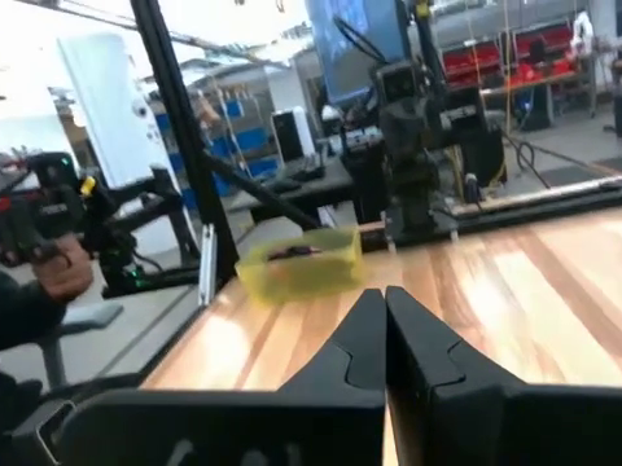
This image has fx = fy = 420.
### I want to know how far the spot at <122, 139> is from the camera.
408 centimeters.

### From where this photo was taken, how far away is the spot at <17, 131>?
441 centimeters.

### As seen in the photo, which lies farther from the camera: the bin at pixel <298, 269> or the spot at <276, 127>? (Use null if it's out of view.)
The spot at <276, 127>.

